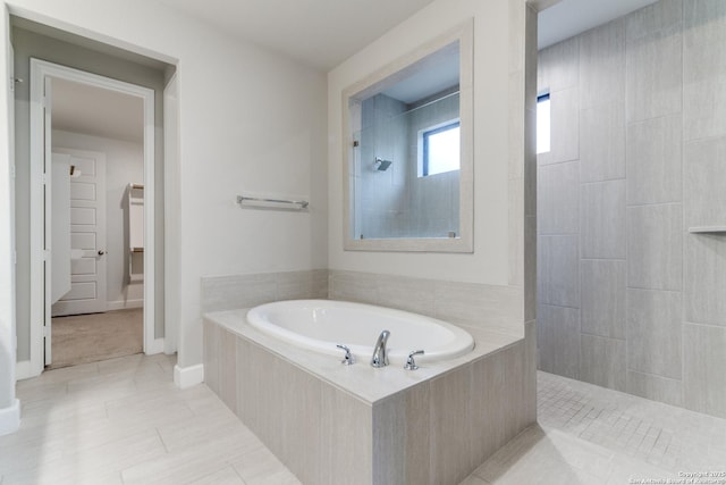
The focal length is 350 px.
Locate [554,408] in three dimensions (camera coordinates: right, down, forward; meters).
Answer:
(1.11, 0.96, 2.01)

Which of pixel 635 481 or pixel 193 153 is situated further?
pixel 193 153

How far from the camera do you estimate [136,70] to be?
2.83m

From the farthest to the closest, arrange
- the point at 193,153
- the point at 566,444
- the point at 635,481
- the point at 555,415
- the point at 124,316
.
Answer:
the point at 124,316 > the point at 193,153 > the point at 555,415 > the point at 566,444 > the point at 635,481

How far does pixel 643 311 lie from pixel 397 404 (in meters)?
1.91

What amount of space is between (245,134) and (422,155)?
130 centimetres

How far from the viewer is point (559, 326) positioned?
251 centimetres

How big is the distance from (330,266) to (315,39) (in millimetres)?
1772

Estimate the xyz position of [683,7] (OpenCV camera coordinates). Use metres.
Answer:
(1.82, -1.33, 1.97)

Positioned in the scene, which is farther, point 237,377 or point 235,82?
point 235,82

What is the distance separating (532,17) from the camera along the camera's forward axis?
1772 millimetres

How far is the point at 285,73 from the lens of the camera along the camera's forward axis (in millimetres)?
2770

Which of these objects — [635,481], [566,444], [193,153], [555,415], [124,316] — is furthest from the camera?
[124,316]

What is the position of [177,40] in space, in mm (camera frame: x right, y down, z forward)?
(-1199, -1306, 2238)

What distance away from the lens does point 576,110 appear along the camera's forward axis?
94.8 inches

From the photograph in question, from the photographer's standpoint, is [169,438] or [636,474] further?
[169,438]

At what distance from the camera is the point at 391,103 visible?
9.22 ft

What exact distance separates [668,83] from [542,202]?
0.96 meters

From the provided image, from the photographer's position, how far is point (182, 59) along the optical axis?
227 centimetres

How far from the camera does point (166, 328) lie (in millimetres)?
2926

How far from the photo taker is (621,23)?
7.22ft

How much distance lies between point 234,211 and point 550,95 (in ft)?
8.07

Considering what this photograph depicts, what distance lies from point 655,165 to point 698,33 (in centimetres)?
72
